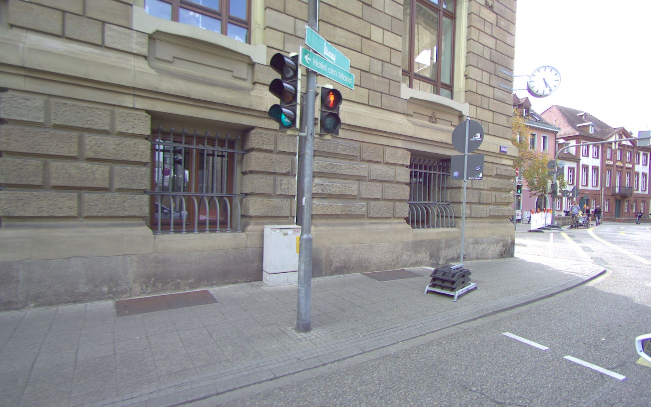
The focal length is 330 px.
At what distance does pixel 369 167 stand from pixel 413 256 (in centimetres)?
237

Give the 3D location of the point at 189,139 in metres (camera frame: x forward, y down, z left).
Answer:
(6.02, -1.15, 2.49)

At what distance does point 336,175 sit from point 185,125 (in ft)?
9.52

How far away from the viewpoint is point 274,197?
6.13 metres

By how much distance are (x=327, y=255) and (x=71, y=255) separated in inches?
158

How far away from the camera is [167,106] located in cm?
517

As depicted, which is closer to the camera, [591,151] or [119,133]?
[119,133]

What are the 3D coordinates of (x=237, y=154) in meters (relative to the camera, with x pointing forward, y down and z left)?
(6.30, -0.94, 1.72)

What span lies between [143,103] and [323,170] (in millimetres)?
3182

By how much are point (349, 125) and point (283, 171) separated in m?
1.68

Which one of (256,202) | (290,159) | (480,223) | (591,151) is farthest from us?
(591,151)

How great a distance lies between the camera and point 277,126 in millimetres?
3833

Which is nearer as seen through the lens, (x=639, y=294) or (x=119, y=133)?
(x=119, y=133)

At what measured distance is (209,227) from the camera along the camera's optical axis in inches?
235

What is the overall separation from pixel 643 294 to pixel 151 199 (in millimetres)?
8957

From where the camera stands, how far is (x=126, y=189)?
4.94 meters

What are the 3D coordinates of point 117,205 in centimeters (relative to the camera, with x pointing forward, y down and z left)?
(482, -1, 304)

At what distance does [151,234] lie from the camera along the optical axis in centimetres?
501

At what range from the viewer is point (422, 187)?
9.90m

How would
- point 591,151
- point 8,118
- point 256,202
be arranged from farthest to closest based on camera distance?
point 591,151, point 256,202, point 8,118

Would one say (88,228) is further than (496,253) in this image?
No

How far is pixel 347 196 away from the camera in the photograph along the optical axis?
6.93 meters

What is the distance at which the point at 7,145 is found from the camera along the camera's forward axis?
4144mm
